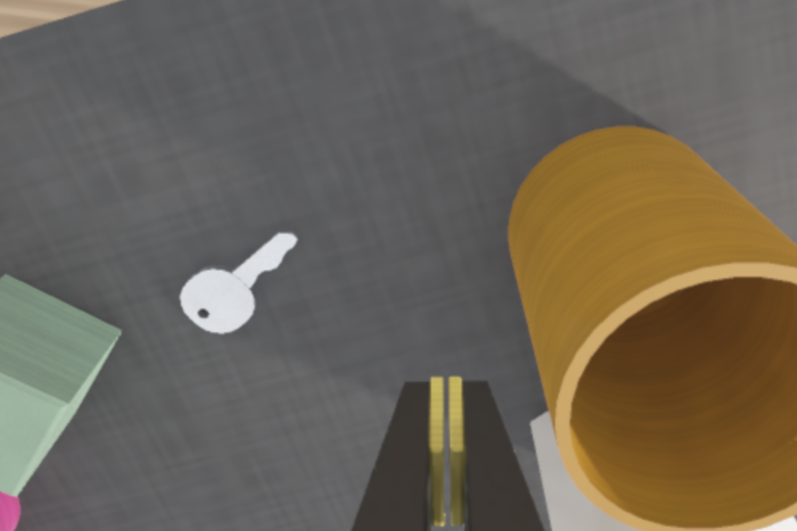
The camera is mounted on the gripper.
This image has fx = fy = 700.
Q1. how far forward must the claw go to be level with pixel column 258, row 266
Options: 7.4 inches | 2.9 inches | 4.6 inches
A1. 4.6 inches

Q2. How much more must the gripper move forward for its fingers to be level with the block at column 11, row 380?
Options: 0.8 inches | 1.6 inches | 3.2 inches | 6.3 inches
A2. 3.2 inches

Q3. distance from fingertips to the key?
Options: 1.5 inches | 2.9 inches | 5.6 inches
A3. 5.6 inches

